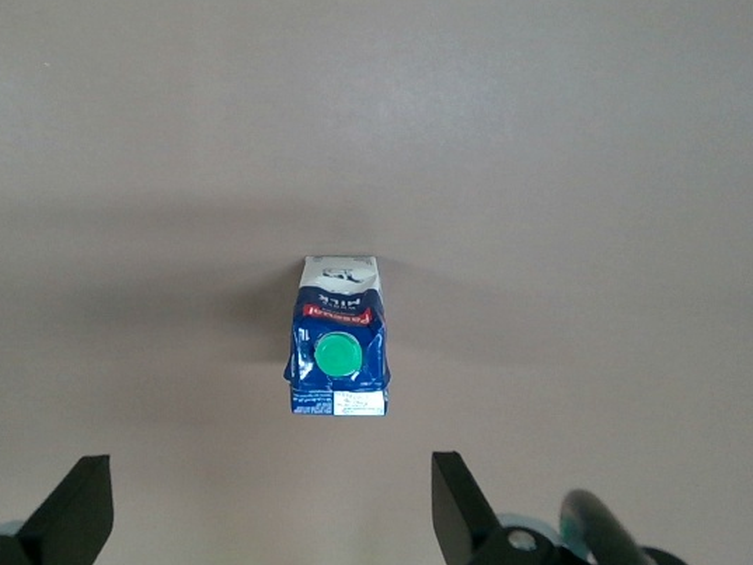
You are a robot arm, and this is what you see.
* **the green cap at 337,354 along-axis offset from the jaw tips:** 8.8in
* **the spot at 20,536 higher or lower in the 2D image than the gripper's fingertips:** lower
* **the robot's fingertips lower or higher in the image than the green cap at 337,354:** lower
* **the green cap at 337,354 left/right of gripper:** right
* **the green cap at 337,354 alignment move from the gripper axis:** 1.3in right; 1.2in down
